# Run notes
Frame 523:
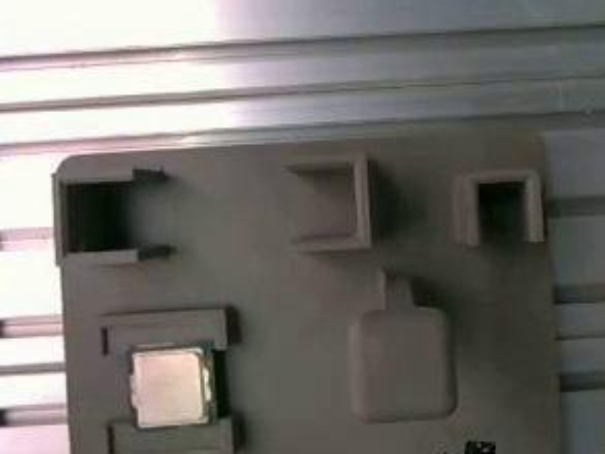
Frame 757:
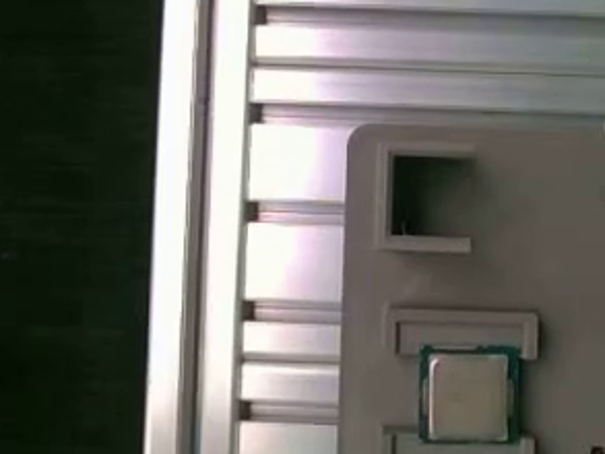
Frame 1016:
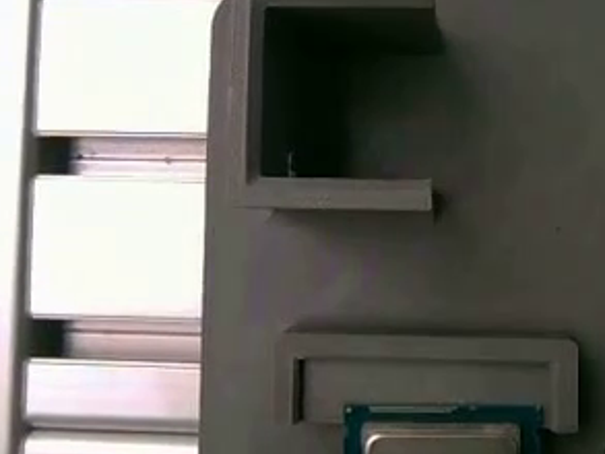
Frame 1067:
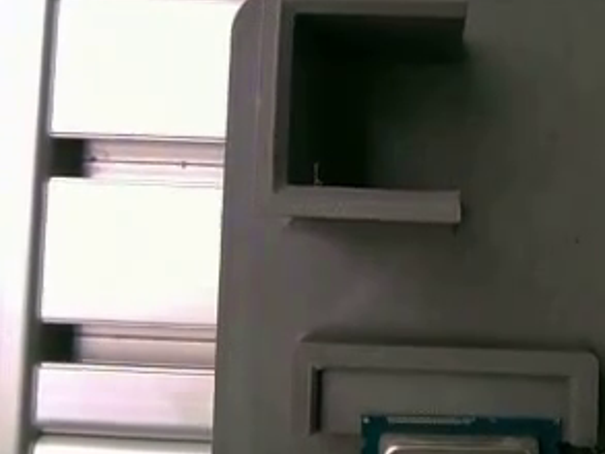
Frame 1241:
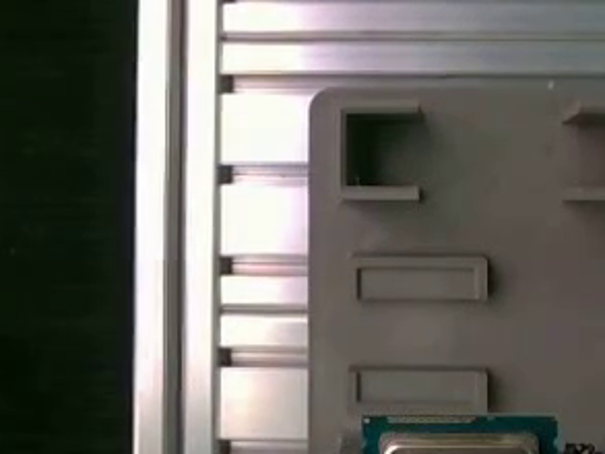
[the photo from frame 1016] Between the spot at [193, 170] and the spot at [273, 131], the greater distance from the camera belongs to the spot at [193, 170].
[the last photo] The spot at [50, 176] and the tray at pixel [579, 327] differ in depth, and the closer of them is the tray at pixel [579, 327].
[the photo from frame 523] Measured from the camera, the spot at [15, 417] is 40 cm away.
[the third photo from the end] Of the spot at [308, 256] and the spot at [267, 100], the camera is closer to the spot at [267, 100].
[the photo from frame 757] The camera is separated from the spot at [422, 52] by 32 cm.
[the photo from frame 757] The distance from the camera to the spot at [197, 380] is 35 cm.
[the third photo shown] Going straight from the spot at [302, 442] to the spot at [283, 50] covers 8 cm.
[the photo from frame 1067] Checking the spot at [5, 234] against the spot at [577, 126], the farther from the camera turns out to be the spot at [5, 234].
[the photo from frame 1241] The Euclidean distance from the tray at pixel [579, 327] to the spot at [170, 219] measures 18 cm.
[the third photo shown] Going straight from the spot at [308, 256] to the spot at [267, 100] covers 4 cm.
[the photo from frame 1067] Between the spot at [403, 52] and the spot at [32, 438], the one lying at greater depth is the spot at [32, 438].
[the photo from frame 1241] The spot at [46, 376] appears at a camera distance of 128 cm.
